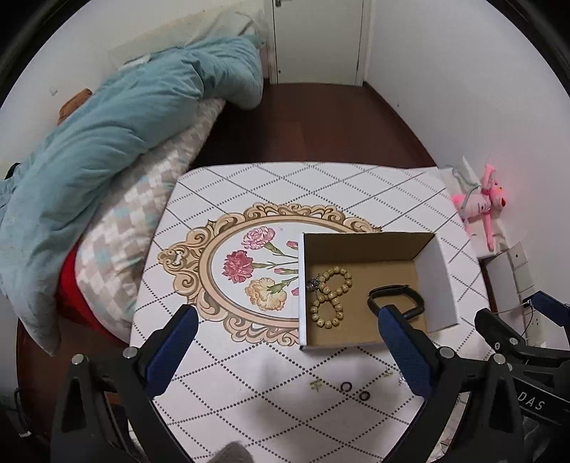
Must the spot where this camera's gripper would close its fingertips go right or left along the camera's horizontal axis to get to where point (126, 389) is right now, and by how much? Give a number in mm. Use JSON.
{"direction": "left", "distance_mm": 51}

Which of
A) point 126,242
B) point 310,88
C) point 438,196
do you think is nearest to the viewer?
point 126,242

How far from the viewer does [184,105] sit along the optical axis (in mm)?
406

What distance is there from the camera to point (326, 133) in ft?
3.991

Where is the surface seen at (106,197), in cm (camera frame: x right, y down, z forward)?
(-36.5, -9.1, 32.4)

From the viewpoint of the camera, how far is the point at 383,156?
111.3cm

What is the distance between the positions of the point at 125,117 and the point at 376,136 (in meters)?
1.365

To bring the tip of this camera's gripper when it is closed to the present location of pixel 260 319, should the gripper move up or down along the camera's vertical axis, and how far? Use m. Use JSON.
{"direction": "down", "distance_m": 0.061}

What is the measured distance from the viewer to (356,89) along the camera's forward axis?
5.569ft

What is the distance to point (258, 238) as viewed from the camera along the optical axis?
1.044 feet

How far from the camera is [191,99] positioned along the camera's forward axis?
422 millimetres

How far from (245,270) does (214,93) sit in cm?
66.9

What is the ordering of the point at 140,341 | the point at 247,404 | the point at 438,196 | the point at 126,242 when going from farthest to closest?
the point at 438,196
the point at 126,242
the point at 140,341
the point at 247,404

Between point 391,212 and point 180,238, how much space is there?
0.350 meters

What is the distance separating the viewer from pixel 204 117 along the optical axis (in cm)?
56.9

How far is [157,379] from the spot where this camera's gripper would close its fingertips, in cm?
8.8

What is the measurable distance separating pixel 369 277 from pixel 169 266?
0.955ft

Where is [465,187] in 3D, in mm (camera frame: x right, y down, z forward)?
(723, -222, 644)

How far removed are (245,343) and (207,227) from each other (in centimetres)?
18.8

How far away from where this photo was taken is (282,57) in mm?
1501

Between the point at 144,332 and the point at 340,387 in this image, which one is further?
the point at 144,332

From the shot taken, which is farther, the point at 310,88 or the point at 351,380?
the point at 310,88

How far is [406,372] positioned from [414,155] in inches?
56.24

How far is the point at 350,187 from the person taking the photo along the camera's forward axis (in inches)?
14.45

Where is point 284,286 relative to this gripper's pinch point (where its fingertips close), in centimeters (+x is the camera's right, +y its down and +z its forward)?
(-0.3, 2.3, 14.9)

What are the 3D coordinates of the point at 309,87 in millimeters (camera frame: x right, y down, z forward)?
(209, -1451, 1678)

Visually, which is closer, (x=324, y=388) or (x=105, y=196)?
(x=324, y=388)
